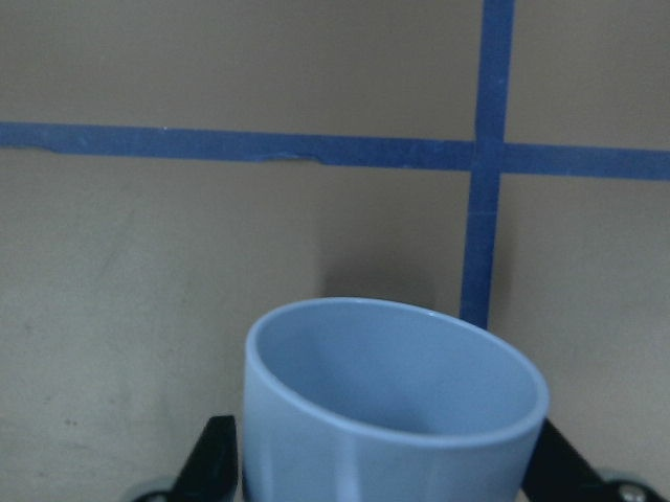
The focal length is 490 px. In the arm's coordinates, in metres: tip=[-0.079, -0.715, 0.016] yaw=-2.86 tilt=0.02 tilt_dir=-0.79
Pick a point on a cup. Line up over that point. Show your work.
Cup: pixel (380, 402)
Where the gripper would land: (373, 427)
Offset right in the image ≈ 0.003 m
Offset up in the image ≈ 0.009 m
Image right, in the arm's axes = (cos(yaw), sin(yaw)) = (cos(-2.86), sin(-2.86)) = (-0.961, -0.278)
Image up, in the arm's axes = (-sin(yaw), cos(yaw)) = (0.278, -0.961)
Move = offset right × image right + offset up × image up = 0.003 × (-0.961, -0.278) + 0.009 × (0.278, -0.961) = (0.000, -0.009) m
Goal = tip + move = (-0.079, -0.715) + (0.000, -0.009) = (-0.079, -0.724) m
Length of the move = √(0.000² + (-0.009)²) = 0.009 m
Lined up to begin with (within 0.02 m)? 0.009 < 0.02, so yes
